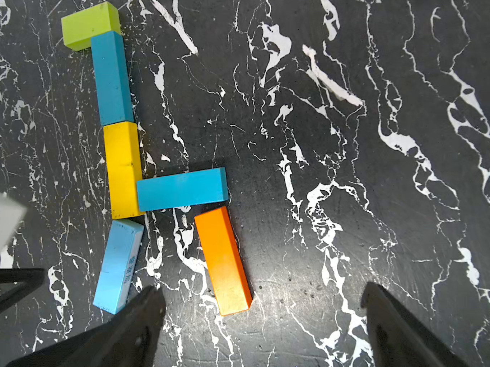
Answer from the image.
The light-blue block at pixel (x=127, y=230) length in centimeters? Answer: 9.0 cm
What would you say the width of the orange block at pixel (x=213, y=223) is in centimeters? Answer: 3.2 cm
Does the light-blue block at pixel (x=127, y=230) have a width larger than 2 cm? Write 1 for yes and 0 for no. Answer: 1
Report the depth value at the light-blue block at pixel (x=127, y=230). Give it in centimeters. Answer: 24.3 cm
